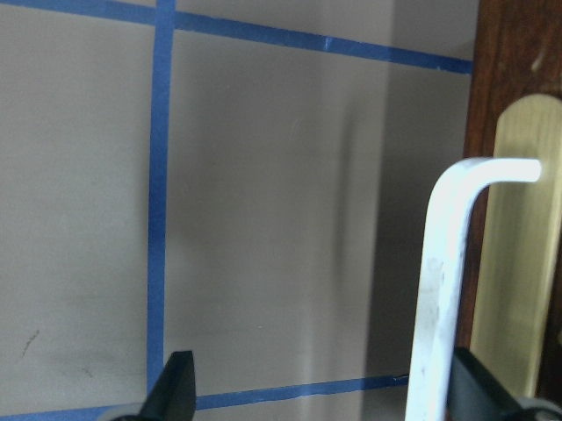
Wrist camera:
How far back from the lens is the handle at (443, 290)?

13.1 centimetres

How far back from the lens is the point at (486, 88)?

16.3 centimetres

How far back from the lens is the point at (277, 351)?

28.5 centimetres

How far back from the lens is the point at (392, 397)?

32.1 centimetres

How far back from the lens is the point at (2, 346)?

23.3 centimetres

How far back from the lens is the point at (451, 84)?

29.4 centimetres

